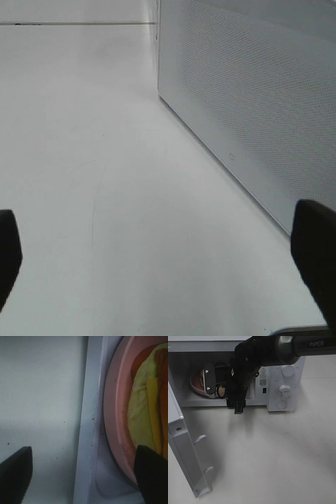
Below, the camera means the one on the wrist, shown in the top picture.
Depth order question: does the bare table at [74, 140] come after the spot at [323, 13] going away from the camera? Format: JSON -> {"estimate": true}
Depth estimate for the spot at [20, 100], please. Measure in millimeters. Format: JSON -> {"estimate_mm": 505}
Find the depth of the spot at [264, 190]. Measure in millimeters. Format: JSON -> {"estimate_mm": 385}
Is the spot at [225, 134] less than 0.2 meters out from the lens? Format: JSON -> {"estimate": false}
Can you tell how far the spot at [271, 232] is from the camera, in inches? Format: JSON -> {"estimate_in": 15.0}
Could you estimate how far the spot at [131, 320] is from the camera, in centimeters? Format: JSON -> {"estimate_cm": 31.7}
